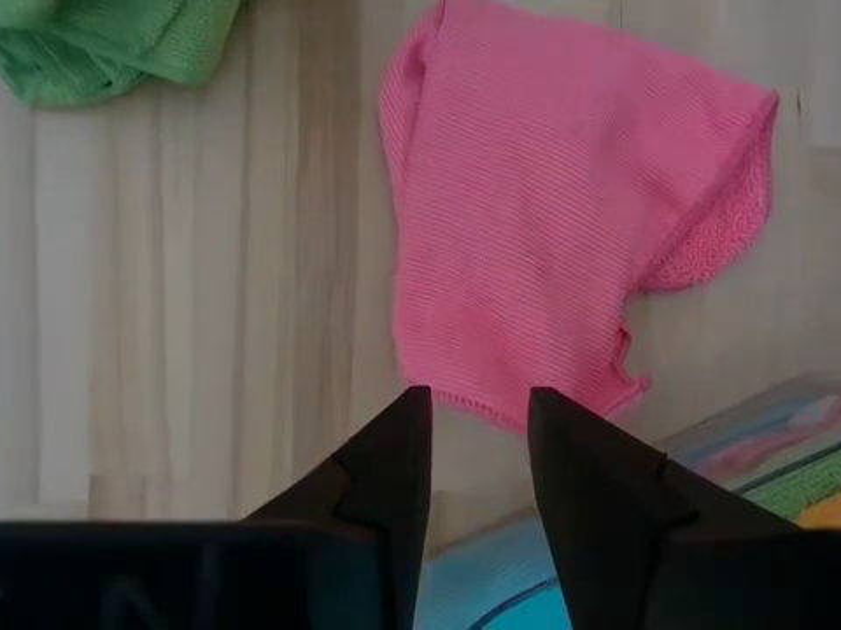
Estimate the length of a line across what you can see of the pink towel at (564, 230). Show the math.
Real size ≈ 14.4 cm
Opposite edges: (389, 172), (708, 279)
Apparent size = √((708 - 389)² + (279 - 172)²) = 336 px
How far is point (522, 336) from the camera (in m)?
0.211
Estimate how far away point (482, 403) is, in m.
0.203
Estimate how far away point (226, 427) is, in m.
0.250
